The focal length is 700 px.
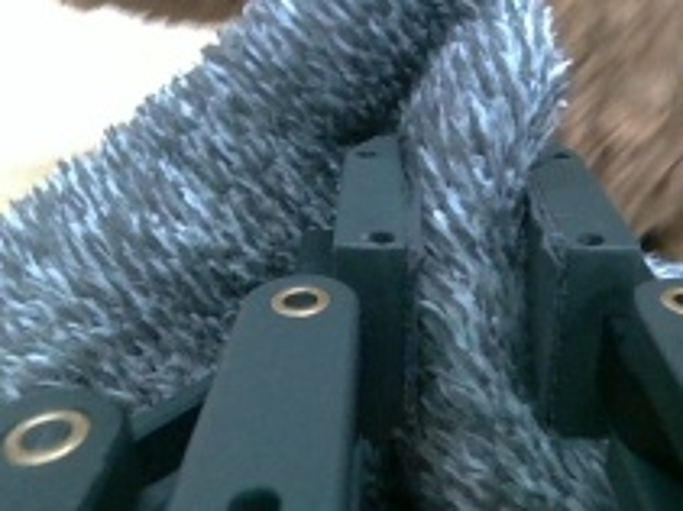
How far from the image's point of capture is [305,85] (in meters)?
0.11

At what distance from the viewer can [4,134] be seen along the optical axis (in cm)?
22.6

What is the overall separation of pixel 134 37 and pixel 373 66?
0.580ft

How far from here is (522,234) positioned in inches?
3.62

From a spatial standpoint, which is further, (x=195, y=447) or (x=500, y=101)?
(x=500, y=101)

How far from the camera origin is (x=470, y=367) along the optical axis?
8.4 centimetres

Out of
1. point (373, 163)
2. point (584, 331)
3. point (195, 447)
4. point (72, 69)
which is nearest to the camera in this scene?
point (195, 447)

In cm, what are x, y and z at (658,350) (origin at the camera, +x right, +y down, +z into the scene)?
(3.0, 0.9, 6.4)

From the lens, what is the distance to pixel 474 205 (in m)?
0.09

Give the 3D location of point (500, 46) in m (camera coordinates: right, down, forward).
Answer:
(0.023, -0.030, 0.096)

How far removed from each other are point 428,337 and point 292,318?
0.02m

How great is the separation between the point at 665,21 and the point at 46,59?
7.86 inches

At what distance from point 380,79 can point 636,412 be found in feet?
0.20

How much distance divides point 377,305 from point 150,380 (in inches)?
1.62

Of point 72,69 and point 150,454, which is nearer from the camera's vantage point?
point 150,454

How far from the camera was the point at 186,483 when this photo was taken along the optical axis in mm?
55

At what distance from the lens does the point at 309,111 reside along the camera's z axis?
4.25 inches

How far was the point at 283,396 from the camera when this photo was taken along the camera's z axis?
63 millimetres

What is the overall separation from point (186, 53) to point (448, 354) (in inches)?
7.83

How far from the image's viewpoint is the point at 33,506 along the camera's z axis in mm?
56

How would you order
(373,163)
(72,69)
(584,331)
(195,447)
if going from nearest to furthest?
1. (195,447)
2. (584,331)
3. (373,163)
4. (72,69)

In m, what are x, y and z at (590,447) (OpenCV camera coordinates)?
(0.029, 0.022, 0.081)

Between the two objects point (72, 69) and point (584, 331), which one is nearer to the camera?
point (584, 331)
